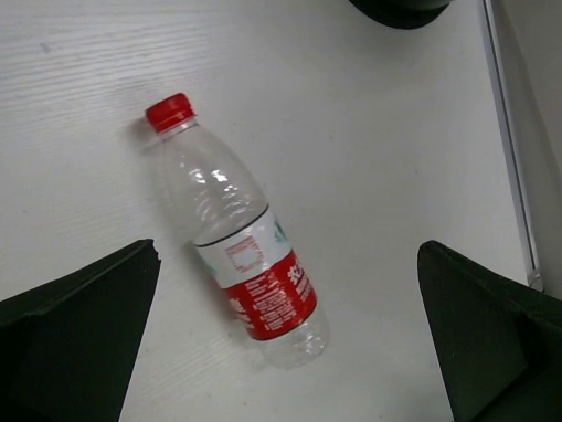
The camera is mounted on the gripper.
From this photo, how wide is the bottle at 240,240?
60 millimeters
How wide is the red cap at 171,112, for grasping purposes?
19 millimeters
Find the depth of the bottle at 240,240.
302 millimeters
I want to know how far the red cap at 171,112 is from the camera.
293 millimeters
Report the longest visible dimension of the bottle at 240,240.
223 millimeters
